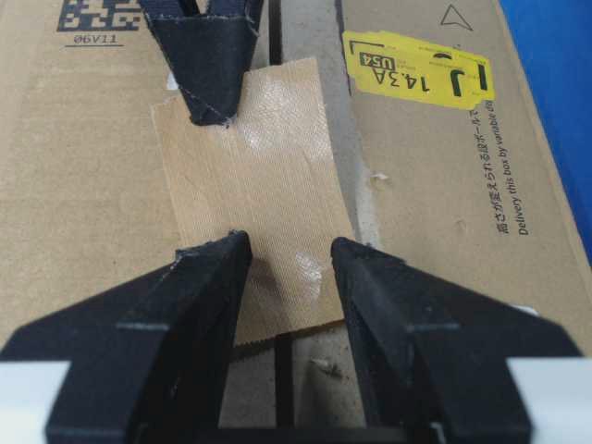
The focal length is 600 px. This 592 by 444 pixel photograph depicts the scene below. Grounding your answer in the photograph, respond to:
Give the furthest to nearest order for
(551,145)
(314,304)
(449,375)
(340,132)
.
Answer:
(551,145) > (340,132) > (314,304) > (449,375)

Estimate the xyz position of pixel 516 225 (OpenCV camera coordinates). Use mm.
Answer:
(76, -2, 203)

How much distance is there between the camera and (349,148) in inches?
8.08

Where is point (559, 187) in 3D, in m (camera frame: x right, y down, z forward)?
(0.095, -0.015, 0.214)

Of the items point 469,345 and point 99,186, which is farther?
point 99,186

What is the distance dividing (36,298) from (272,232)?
6.8 cm

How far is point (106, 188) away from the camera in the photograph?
0.188 metres

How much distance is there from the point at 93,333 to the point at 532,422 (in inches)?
2.56

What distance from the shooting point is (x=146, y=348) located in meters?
0.085

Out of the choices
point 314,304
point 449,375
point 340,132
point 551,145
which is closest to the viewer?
point 449,375

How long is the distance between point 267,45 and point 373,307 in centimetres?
13.4

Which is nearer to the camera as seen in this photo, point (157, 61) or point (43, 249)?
point (43, 249)

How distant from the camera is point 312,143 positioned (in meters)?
0.177

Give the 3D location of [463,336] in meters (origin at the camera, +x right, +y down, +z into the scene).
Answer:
(0.027, 0.016, 0.094)

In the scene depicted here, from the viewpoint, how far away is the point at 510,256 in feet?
0.646

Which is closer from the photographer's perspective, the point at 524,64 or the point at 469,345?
the point at 469,345

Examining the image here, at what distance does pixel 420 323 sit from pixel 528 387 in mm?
19

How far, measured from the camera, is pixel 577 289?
0.637 feet

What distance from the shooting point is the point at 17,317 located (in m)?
0.163

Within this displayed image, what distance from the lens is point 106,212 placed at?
0.603 ft

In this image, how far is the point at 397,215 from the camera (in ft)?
0.647

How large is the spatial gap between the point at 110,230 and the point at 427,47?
0.144m

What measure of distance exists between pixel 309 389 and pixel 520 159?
0.384ft
